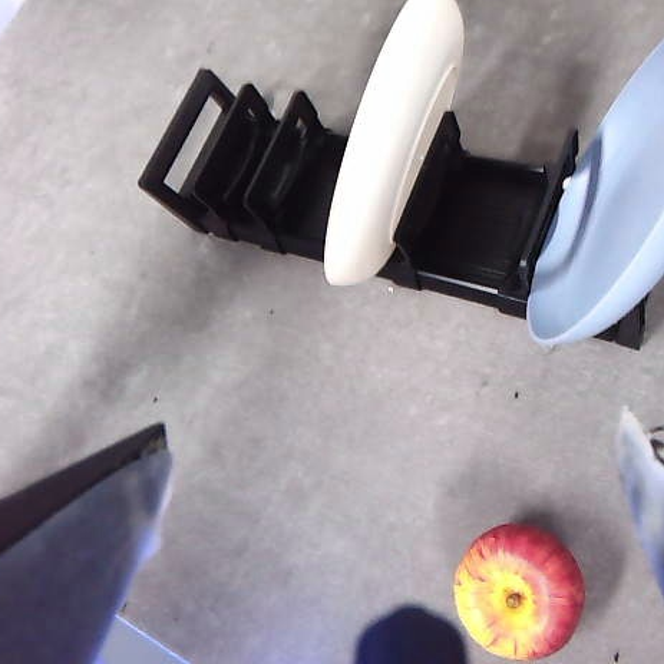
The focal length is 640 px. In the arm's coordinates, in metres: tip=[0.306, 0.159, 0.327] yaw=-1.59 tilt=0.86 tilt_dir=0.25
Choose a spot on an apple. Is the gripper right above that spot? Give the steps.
Apple: pixel (518, 590)
Going straight down, the gripper lands at: (531, 561)
Gap right in the picture ≈ -0.009 m
Gap up in the picture ≈ -0.014 m
Picture right, in the arm's axes = (cos(yaw), sin(yaw)) = (cos(-1.59), sin(-1.59)) = (-0.019, -1.000)
Picture up, in the arm's axes = (-sin(yaw), cos(yaw)) = (1.000, -0.019)
Move = gap right * picture right + gap up * picture up = -0.009 * (-0.019, -1.000) + (-0.014) * (1.000, -0.019) = (-0.014, 0.009) m
New position = tip + move = (0.306, 0.159) + (-0.014, 0.009) = (0.292, 0.168) m
Distance to move = sqrt((-0.014)^2 + 0.009^2) = 0.017 m
Lined up (within 0.02 m)? 0.017 < 0.02, so yes
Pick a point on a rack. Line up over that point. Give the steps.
Rack: pixel (469, 227)
Going straight down, the gripper lands at: (531, 561)
Gap right in the picture ≈ -0.032 m
Gap up in the picture ≈ 0.244 m
Picture right, in the arm's axes = (cos(yaw), sin(yaw)) = (cos(-1.59), sin(-1.59)) = (-0.019, -1.000)
Picture up, in the arm's axes = (-sin(yaw), cos(yaw)) = (1.000, -0.019)
Move = gap right * picture right + gap up * picture up = -0.032 * (-0.019, -1.000) + 0.244 * (1.000, -0.019) = (0.245, 0.027) m
New position = tip + move = (0.306, 0.159) + (0.245, 0.027) = (0.551, 0.186) m
Distance to move = sqrt(0.245^2 + 0.027^2) = 0.246 m
Already lined up (within 0.02 m)? 0.246 >= 0.02, so no
